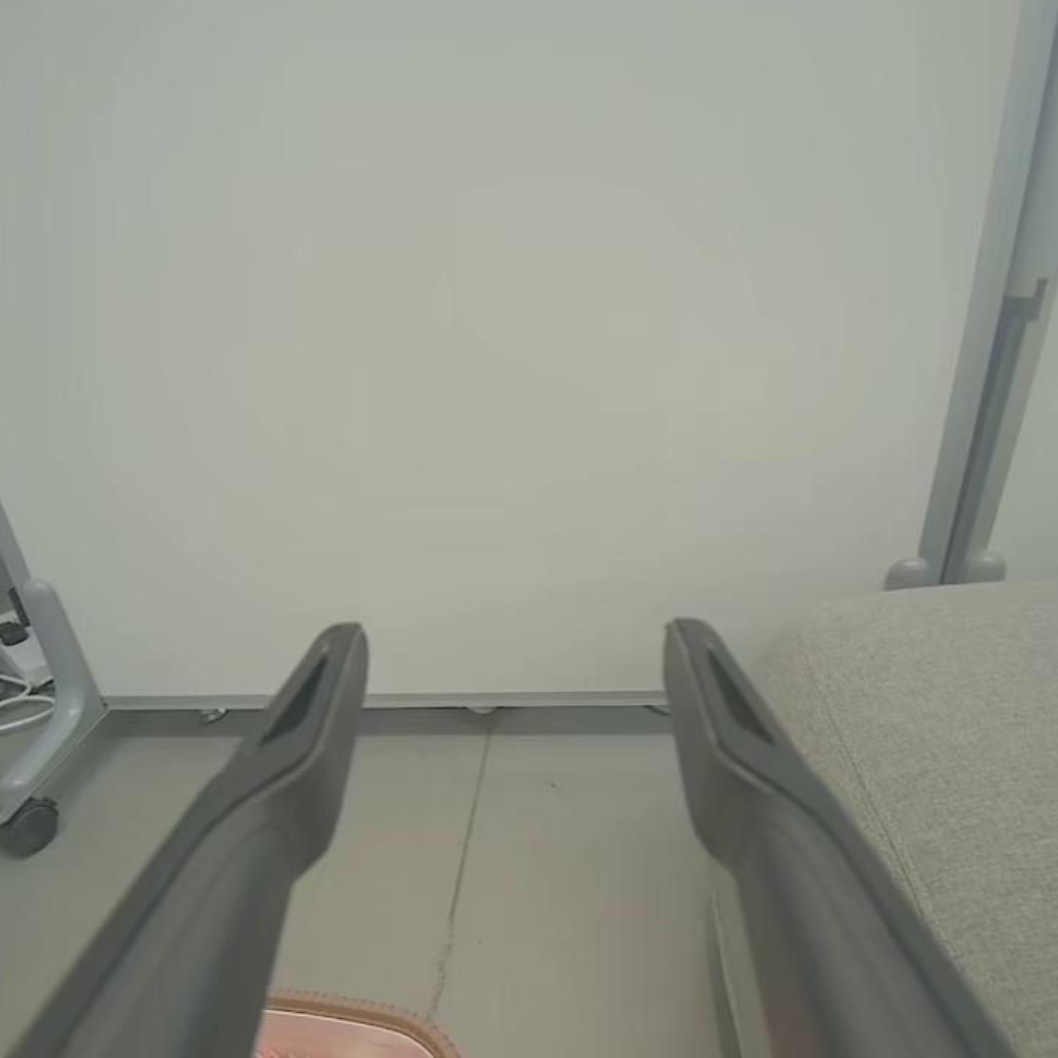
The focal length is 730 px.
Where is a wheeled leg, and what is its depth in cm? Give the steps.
Location: (17, 816)
Endpoints: (27, 855), (67, 620)
Span in pixels = sqrt((67 - 27)**2 + (855 - 620)**2) = 238 px
True span ~ 26.2 cm
Depth = focal length * true span / span in pixels = 730 * 26.2 / 238 = 80.4 cm
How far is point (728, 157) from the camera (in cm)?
59.0
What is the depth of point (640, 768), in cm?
85.3
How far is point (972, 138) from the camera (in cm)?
57.3
